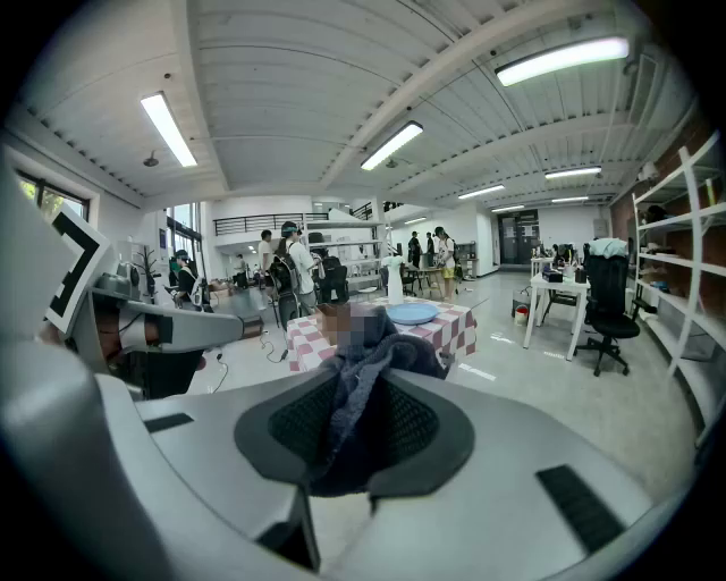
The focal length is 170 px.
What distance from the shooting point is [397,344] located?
0.100 metres

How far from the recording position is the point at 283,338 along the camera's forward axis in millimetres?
2445

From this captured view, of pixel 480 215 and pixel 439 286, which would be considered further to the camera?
pixel 480 215

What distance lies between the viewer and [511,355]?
1.410m

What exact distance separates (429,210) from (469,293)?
2.951 metres

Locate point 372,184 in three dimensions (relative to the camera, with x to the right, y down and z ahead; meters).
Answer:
(0.301, -2.430, 3.725)

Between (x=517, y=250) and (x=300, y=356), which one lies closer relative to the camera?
(x=300, y=356)

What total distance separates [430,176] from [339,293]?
307.5 centimetres

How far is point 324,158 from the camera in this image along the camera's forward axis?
2492 mm

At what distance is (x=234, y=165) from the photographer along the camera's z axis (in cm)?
200.5

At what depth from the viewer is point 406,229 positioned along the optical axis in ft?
18.210

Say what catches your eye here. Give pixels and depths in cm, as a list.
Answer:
- plate (413,311): 85.2 cm

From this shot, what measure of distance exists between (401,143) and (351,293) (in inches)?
102.05

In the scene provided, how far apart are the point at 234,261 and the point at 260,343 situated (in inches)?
163.18

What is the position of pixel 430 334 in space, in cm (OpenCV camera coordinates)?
(27.1, 18.2, 62.1)

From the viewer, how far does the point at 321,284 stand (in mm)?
2600

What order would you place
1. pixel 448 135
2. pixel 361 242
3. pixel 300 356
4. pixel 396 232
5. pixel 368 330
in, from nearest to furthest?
1. pixel 368 330
2. pixel 300 356
3. pixel 448 135
4. pixel 361 242
5. pixel 396 232

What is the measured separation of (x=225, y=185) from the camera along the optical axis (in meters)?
2.260
